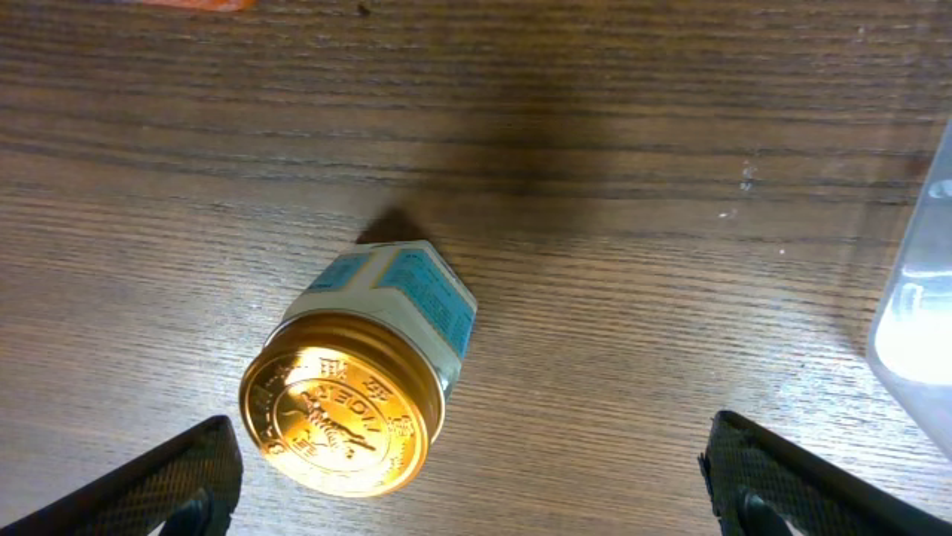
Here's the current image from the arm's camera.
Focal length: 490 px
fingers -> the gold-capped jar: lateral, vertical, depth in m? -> left 0.022, then up 0.016, then back 0.000
